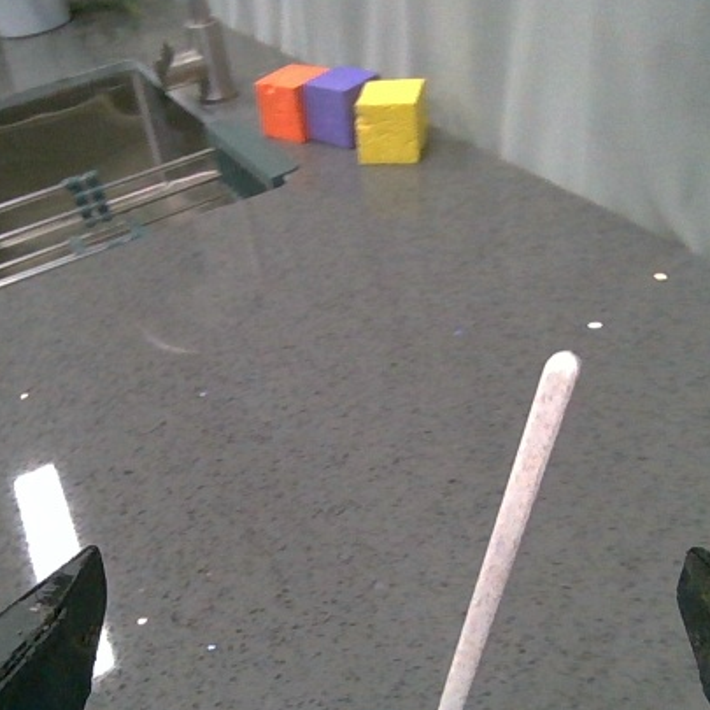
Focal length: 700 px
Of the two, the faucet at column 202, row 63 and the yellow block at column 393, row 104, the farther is the faucet.
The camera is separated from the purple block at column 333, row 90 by 69.8cm.
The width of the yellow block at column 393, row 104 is 6.8cm.
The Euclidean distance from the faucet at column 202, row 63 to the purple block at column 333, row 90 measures 26.0cm.
